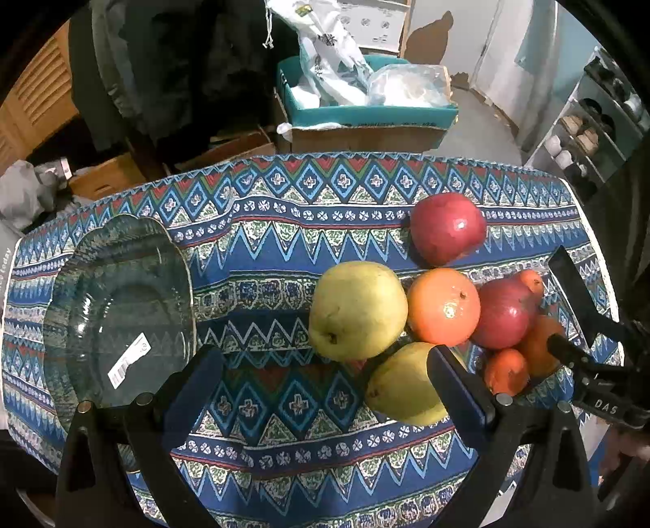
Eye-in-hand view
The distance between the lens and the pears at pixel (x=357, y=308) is 0.141 m.
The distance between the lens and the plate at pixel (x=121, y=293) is 0.208 m.
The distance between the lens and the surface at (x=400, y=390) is 0.136 m.
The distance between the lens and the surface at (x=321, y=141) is 0.411 m.
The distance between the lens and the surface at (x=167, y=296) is 0.205 m.
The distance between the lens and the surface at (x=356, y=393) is 0.176 m.
